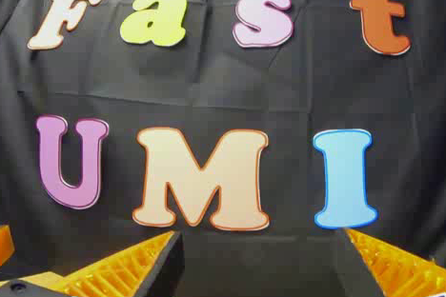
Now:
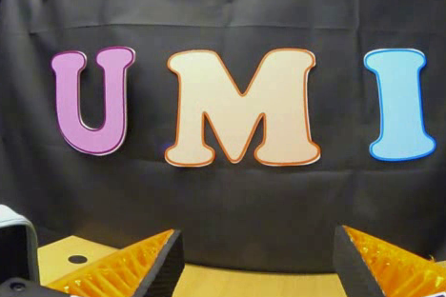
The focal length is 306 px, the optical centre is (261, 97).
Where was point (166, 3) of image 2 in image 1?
[139, 79]
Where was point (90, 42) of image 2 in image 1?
[70, 110]
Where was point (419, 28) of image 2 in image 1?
[369, 108]
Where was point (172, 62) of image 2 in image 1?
[141, 137]
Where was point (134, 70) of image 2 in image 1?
[108, 141]
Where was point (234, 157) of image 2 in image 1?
[193, 221]
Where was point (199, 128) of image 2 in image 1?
[163, 196]
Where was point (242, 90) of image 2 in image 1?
[201, 166]
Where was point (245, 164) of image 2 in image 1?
[202, 227]
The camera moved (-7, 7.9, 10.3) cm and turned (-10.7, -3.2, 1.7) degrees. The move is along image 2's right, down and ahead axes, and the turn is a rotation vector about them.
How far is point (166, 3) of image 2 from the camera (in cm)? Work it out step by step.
In image 1: (139, 79)
Lens distortion: too large to triangulate
Estimated depth ≈ 80.0 cm
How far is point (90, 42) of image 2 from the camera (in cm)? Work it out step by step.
In image 1: (70, 110)
Lens distortion: too large to triangulate
Estimated depth ≈ 77.9 cm
